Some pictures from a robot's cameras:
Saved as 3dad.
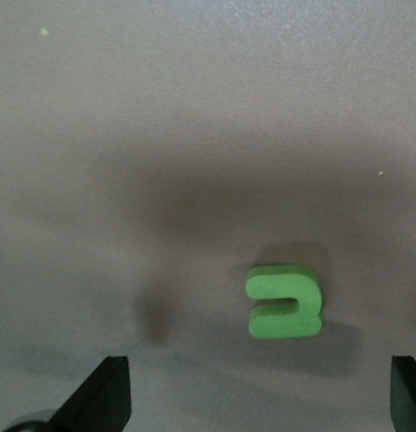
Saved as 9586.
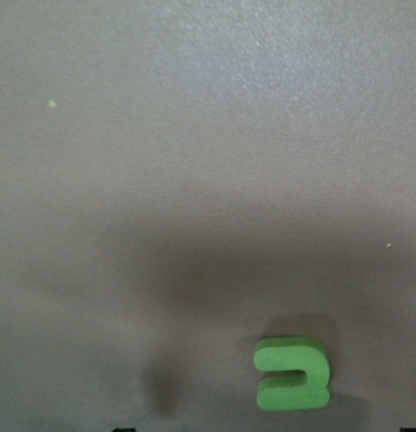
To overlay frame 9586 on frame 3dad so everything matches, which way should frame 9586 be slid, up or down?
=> up
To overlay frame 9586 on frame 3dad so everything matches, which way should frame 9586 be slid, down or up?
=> up
